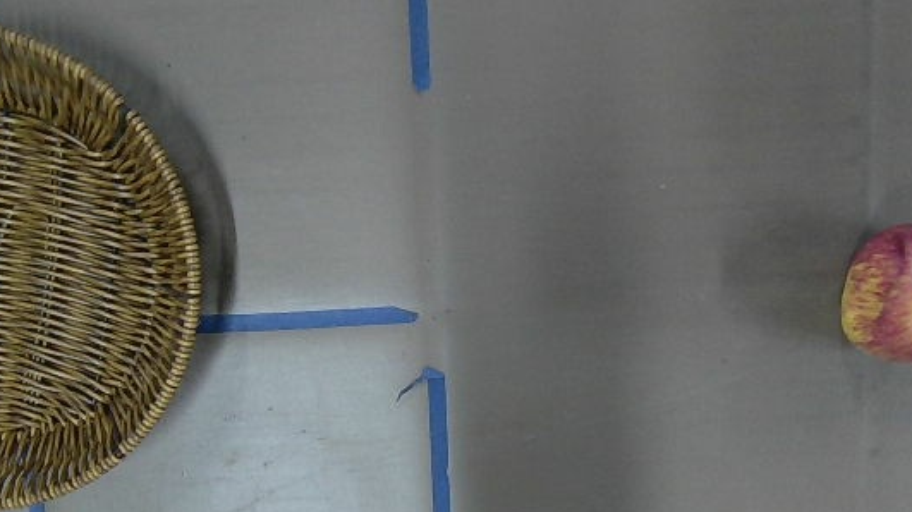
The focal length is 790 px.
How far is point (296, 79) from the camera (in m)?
0.425
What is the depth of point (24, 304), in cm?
43.5
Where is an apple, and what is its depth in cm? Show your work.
Pixel: (905, 277)
Opposite edges: (903, 225), (903, 361)
Size in the image = 361 - 225 = 136 px
Real size ≈ 6.8 cm
Distance = focal length · real size / size in the image = 790 · 6.8 / 136 = 39.5 cm
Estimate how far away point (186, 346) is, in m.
0.406
